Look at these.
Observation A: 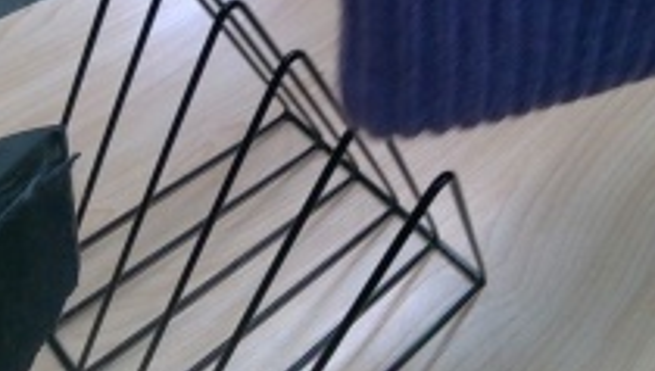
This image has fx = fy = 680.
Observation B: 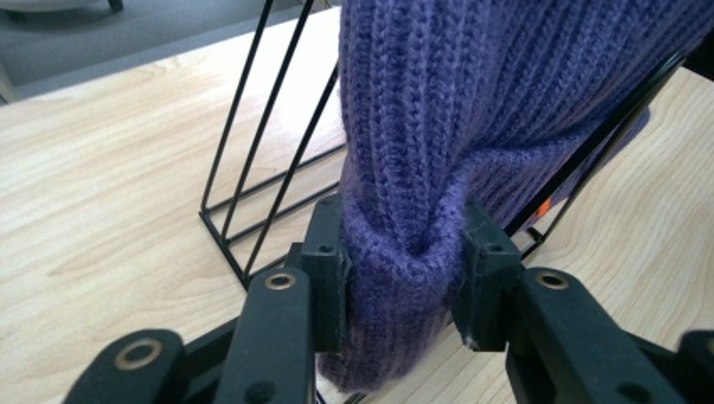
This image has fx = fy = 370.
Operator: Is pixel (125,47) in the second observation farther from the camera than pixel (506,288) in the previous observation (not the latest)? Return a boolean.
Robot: true
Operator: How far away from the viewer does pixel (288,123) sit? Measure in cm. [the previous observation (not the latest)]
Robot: 42.7
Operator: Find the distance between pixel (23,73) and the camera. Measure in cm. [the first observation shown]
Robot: 42.9
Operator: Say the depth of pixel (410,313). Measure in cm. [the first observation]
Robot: 36.1
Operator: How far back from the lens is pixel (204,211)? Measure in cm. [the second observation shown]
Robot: 25.1
